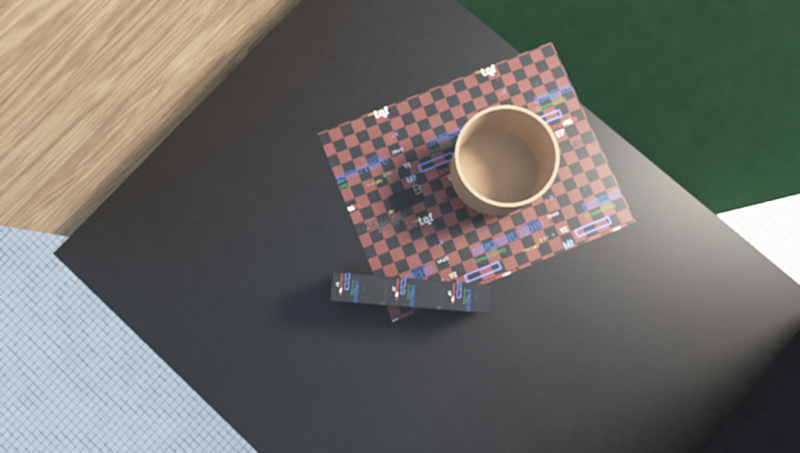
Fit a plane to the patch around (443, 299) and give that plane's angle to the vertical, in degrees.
approximately 90°
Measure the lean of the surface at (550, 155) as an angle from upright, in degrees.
approximately 1°
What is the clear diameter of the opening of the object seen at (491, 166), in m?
approximately 0.14 m
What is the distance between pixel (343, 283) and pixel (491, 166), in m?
approximately 0.31 m
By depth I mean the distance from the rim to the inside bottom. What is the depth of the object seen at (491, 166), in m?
approximately 0.09 m
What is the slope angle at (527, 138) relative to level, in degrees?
approximately 87°
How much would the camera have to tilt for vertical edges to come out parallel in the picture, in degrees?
approximately 83°
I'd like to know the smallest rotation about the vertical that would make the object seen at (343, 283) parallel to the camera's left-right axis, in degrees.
approximately 4°
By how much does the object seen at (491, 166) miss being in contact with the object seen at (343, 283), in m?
approximately 0.11 m
